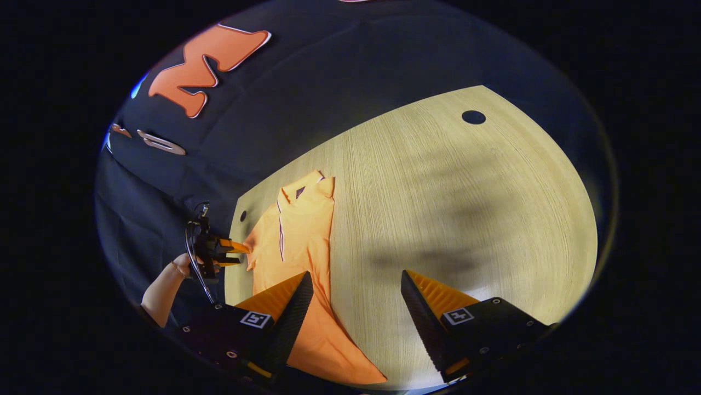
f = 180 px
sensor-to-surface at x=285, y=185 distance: 51.7 cm
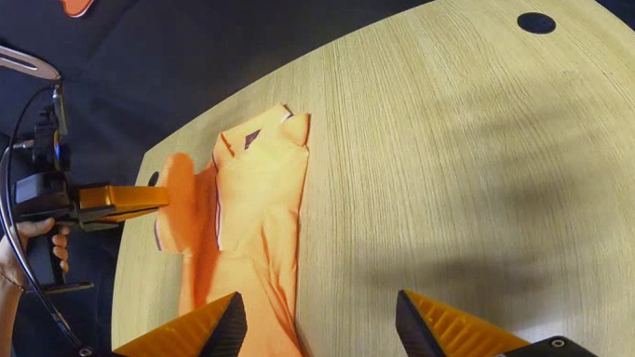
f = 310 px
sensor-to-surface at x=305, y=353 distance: 25.3 cm
